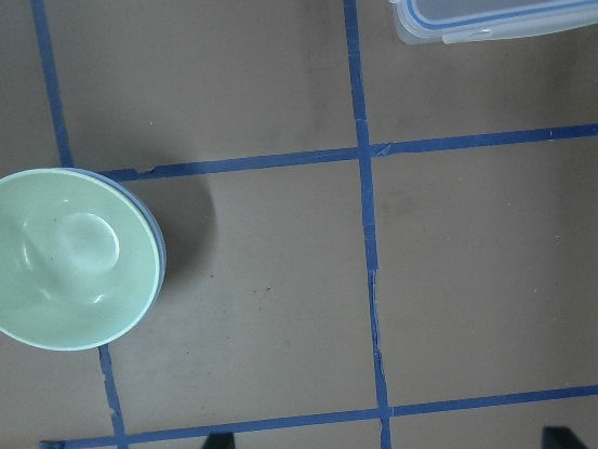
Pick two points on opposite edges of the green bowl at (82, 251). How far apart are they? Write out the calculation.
True size ≈ 13.5 cm
Edges: (82, 170), (82, 348)
Apparent size = 348 - 170 = 178 px
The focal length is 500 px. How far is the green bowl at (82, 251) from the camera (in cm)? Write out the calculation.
Distance from the camera = focal length · true size / apparent size = 500 · 13.5 / 178 = 37.9 cm
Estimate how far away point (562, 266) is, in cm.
44.6
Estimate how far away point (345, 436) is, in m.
0.474
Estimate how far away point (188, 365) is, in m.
0.455
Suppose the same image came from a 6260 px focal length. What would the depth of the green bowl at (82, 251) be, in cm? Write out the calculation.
Distance from the camera = focal length · true size / apparent size = 6260 · 13.5 / 178 = 474.8 cm
